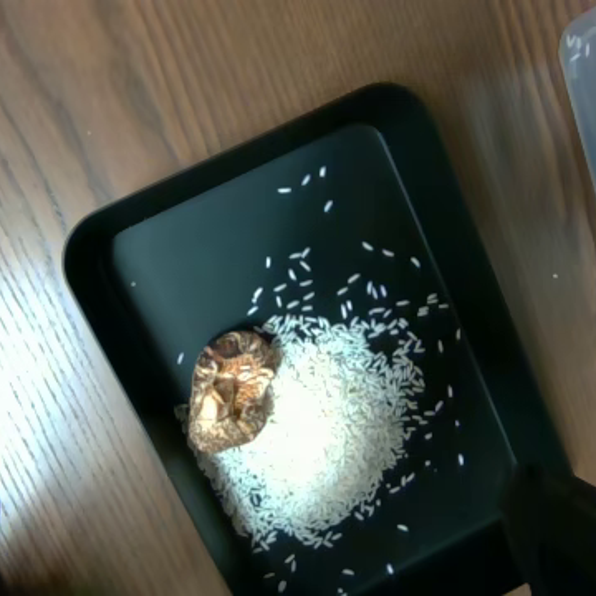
left or right from the gripper to the black tray at (100, 265) - left
end effector tip to the white rice at (338, 414) distance - 22 cm
gripper advance needed to reach the black tray at (100, 265) - 19 cm
